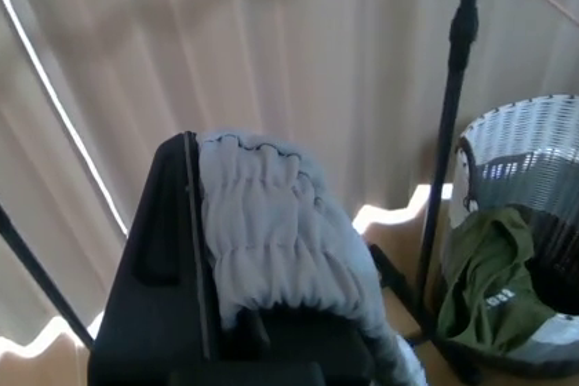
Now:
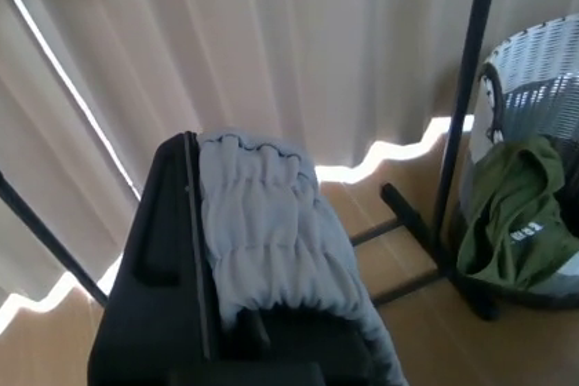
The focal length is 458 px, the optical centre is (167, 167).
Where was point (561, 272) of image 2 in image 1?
[535, 338]
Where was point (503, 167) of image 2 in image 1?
[478, 235]
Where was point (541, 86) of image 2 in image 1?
[513, 159]
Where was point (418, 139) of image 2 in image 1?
[404, 205]
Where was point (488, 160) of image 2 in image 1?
[465, 228]
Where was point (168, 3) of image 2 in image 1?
[172, 68]
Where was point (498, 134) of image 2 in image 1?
[473, 203]
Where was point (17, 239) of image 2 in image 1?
[10, 282]
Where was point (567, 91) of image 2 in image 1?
[538, 166]
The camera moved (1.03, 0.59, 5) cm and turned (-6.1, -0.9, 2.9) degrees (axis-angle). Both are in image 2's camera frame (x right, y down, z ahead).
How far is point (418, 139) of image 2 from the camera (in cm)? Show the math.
Match in image 1: (404, 205)
Lens distortion: small
With the camera's turn undone = (404, 205) rotated by (6.1, 0.9, -2.9) degrees = (413, 144)
Parallax in x = 413 − 418 = -5 px, too small to triangulate
Depth by eye ≈ 136.1 cm
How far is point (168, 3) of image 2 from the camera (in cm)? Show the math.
Match in image 1: (172, 68)
Lens distortion: small
With the camera's turn undone = (172, 68) rotated by (6.1, 0.9, -2.9) degrees = (173, 15)
Parallax in y = 15 − 3 = 12 px
Pixels from centre = 15 − 167 = -152 px
Depth = (focal length × move down − pixels from centre × move ahead) ÷ parallax = (458 × 0.59 − (-152) × 5) ÷ 12 = (270.22 − (-760)) ÷ 12 = 1030.22 ÷ 12 = 85.9 cm
